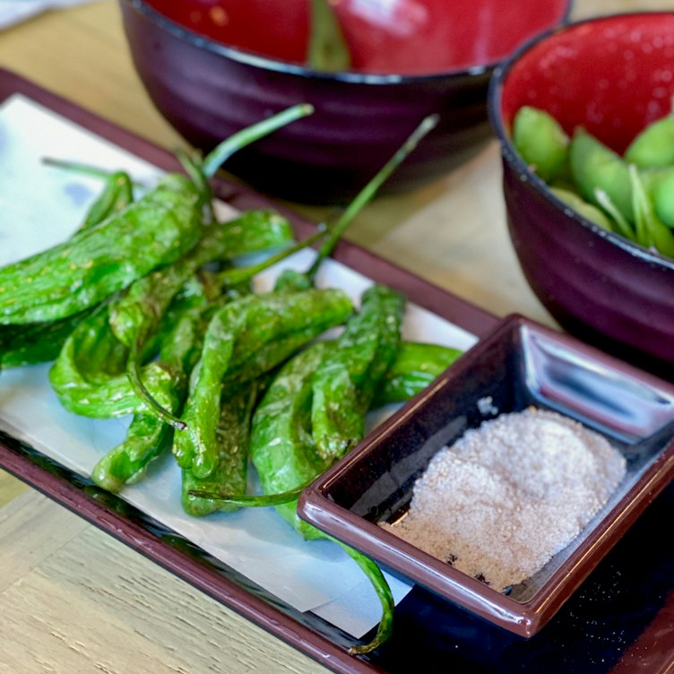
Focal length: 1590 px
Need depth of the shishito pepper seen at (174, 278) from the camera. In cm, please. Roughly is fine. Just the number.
41
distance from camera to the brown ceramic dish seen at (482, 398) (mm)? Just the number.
400
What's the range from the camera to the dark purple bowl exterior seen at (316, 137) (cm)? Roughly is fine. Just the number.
45
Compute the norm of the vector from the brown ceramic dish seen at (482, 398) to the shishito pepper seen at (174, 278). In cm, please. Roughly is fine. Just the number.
9
